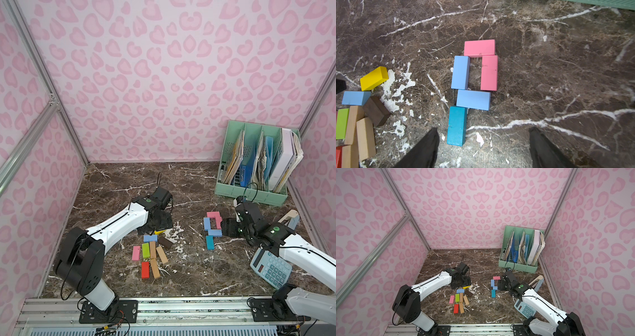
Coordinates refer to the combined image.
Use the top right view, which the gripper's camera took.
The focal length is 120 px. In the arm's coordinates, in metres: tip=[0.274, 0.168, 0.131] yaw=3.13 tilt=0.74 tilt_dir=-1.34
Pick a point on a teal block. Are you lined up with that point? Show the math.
Teal block: at (456, 125)
Where the gripper would land if lowered straight down: (498, 115)
Offset right in the image ≈ -0.072 m
Offset up in the image ≈ -0.017 m
Image right, in the arm's axes = (cos(yaw), sin(yaw)) = (cos(3.13), sin(3.13)) = (-1.000, 0.012)
Image up, in the arm's axes = (-sin(yaw), cos(yaw)) = (-0.012, -1.000)
Move = offset right × image right + offset up × image up = -0.072 × (-1.000, 0.012) + (-0.017) × (-0.012, -1.000) = (0.072, 0.016) m
Goal = tip + move = (0.274, 0.168) + (0.072, 0.016) = (0.346, 0.184) m
Distance to move = √(0.072² + 0.016²) = 0.074 m
Lined up (within 0.02 m)? 0.074 ≥ 0.02, so no
